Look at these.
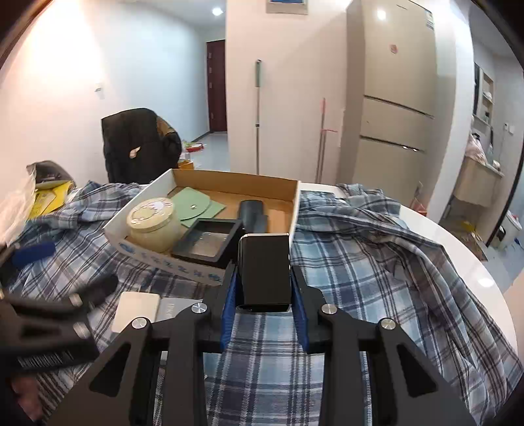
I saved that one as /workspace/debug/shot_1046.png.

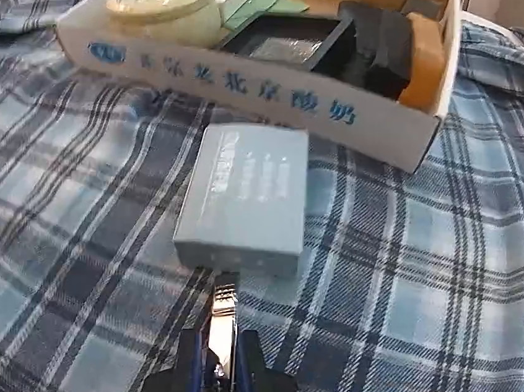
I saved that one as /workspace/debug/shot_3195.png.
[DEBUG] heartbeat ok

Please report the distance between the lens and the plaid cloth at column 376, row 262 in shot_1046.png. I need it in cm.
22.5 cm
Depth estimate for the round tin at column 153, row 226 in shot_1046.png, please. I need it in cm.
21.2 cm
